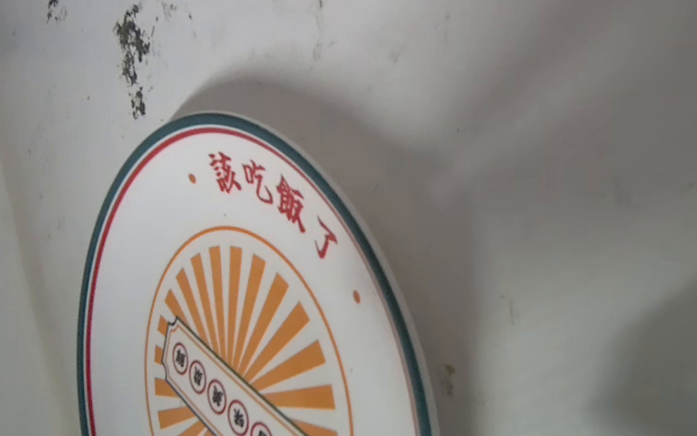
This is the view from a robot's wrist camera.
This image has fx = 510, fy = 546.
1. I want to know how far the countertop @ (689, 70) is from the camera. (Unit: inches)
About 3.6 inches.
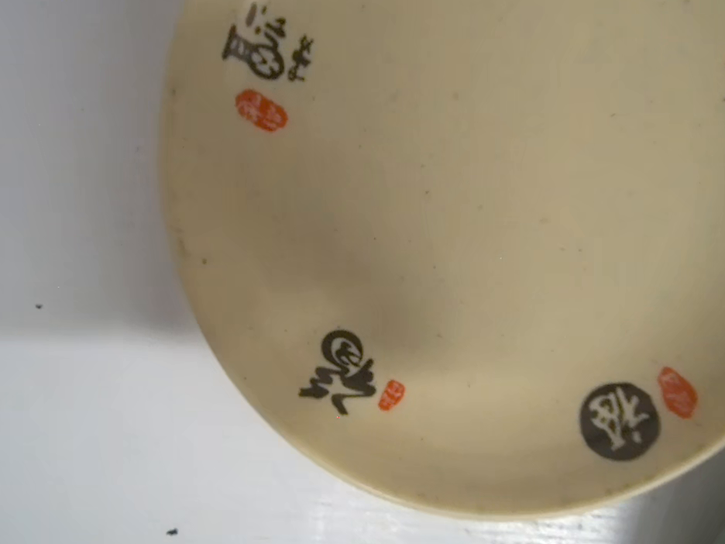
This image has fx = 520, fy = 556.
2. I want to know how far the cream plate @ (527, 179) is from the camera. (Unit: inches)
About 5.1 inches.
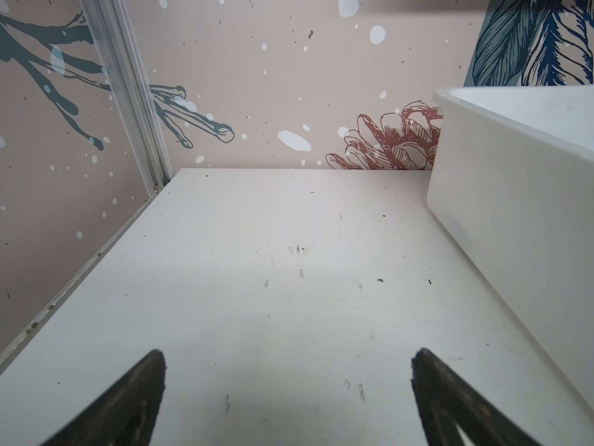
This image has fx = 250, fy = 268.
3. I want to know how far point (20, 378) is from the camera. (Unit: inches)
About 7.4 inches.
